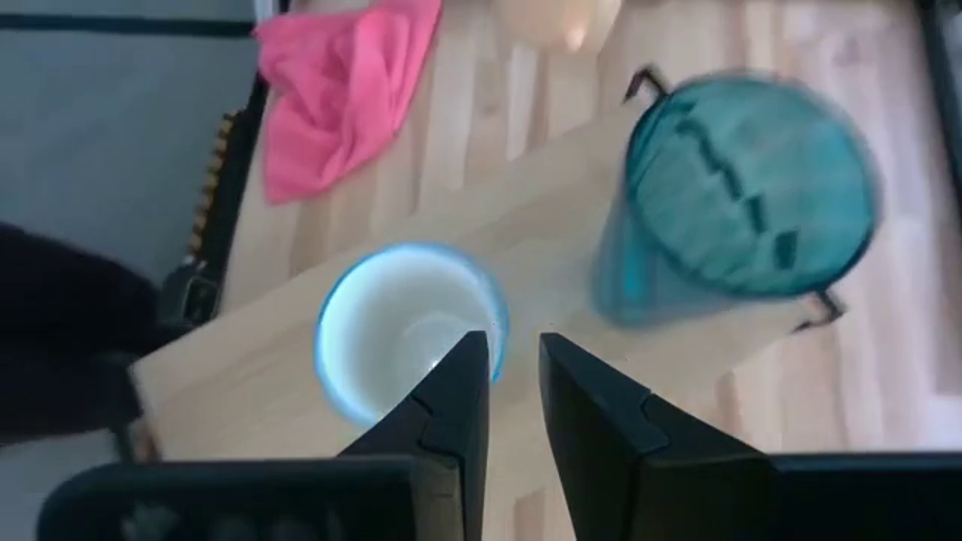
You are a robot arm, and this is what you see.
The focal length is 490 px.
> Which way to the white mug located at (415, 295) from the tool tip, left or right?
left
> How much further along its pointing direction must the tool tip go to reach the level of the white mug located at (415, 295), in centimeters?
14.2 cm
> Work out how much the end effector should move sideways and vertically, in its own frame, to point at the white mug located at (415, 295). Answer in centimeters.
4.4 cm left, then 4.7 cm down
